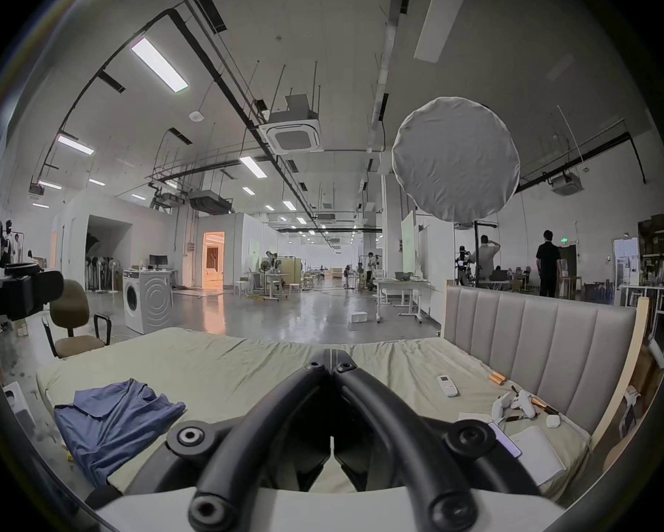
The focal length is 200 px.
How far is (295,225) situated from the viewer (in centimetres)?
833.1

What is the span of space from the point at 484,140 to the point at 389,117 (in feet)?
17.40

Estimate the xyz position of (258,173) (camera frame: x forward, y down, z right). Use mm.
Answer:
(4793, -2437, -1938)

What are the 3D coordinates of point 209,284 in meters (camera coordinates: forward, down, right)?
(7.263, 0.768, -4.923)

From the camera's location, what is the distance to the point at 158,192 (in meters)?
5.44

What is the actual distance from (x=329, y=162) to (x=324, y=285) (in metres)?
4.80

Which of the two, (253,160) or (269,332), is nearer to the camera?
(269,332)

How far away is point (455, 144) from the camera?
0.91m

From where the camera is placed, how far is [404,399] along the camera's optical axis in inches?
22.95

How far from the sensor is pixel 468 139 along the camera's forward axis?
2.753ft

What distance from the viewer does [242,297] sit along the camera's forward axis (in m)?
5.77

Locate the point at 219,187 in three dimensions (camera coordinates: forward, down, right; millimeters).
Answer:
(7009, -3136, -4501)

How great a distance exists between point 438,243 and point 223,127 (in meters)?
6.68

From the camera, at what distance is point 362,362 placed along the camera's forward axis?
0.91 metres

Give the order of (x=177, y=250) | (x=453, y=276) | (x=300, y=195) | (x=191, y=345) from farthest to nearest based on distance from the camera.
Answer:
(x=300, y=195) → (x=177, y=250) → (x=453, y=276) → (x=191, y=345)

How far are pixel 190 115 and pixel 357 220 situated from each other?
7.07m

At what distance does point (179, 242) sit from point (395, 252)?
309.92 inches

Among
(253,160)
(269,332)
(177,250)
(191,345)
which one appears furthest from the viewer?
(177,250)

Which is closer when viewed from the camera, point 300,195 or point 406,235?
point 406,235

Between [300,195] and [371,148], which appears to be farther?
[300,195]

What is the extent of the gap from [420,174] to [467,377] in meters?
1.20

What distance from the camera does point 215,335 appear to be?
1.19 metres

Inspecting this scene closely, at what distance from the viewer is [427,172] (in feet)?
3.74
